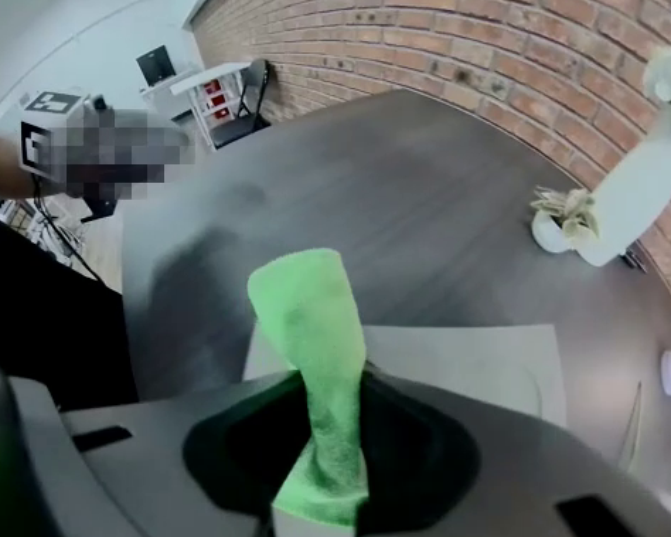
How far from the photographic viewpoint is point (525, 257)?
8.44 inches

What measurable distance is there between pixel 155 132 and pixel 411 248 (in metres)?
0.302

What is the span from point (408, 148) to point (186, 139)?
33.6cm

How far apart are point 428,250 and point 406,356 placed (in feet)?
0.451

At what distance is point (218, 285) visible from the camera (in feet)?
0.730

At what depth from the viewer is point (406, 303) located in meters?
0.198

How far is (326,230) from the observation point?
0.822 ft

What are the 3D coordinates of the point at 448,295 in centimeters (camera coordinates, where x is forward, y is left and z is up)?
(20.0, -11.3, -2.7)

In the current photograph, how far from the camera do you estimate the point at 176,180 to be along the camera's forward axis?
351 mm

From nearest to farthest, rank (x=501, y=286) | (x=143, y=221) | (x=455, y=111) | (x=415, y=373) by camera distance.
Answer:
(x=415, y=373)
(x=501, y=286)
(x=143, y=221)
(x=455, y=111)

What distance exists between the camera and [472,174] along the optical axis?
0.967ft

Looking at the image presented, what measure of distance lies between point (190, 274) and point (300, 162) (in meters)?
0.240

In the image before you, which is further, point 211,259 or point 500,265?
point 211,259

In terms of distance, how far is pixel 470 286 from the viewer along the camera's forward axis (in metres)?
0.202

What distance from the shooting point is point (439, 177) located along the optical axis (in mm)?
292

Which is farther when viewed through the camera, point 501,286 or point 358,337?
point 501,286

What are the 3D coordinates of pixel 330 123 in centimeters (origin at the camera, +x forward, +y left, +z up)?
(40.1, 1.0, 30.5)

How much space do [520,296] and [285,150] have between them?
41.6 centimetres

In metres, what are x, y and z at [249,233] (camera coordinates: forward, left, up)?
(0.258, 0.108, 0.045)

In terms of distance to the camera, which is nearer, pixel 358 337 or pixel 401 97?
pixel 358 337

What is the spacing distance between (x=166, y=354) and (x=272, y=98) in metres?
1.711

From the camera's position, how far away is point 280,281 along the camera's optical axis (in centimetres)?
10.6

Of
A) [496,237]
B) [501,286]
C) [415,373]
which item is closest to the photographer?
[415,373]
